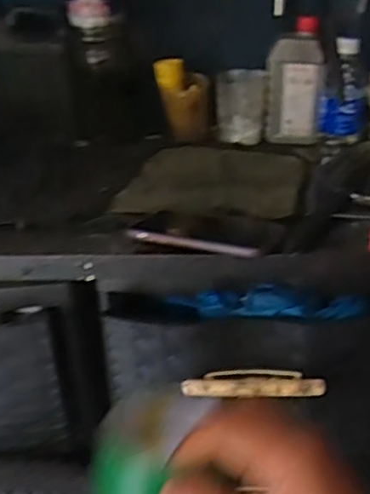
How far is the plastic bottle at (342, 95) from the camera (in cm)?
87.7
